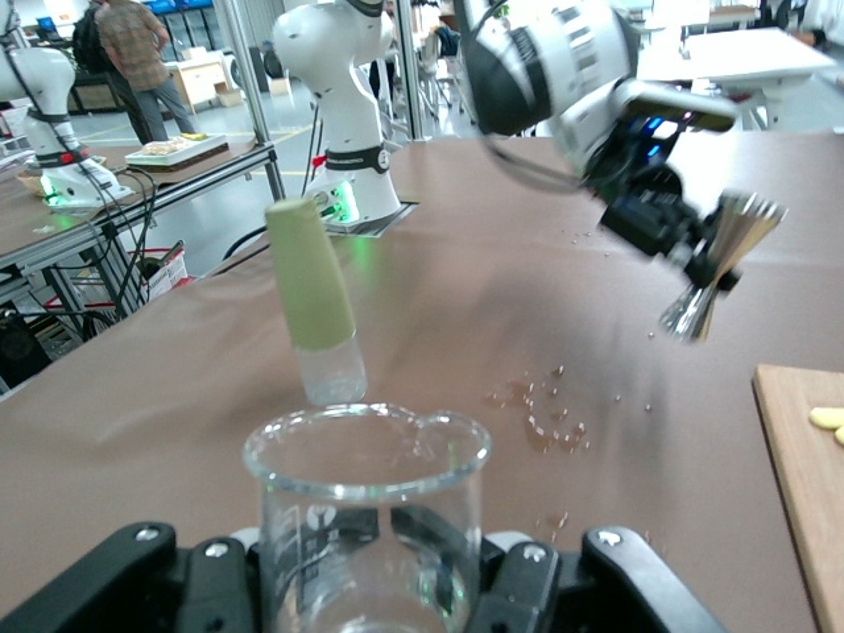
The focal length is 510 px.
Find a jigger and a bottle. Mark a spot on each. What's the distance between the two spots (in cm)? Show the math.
Jigger: pixel (736, 234), depth ≈ 40.2 cm
Bottle: pixel (318, 303), depth ≈ 50.9 cm
Offset across the image ≈ 35.7 cm
Depth offset = 50.9 − 40.2 = 10.7 cm
Straight-line distance = √(offset across the image² + depth offset²) = √(35.7² + 10.7²) = 37.3 cm
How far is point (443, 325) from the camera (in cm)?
70.0
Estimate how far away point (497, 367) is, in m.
0.61
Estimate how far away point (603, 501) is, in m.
0.44
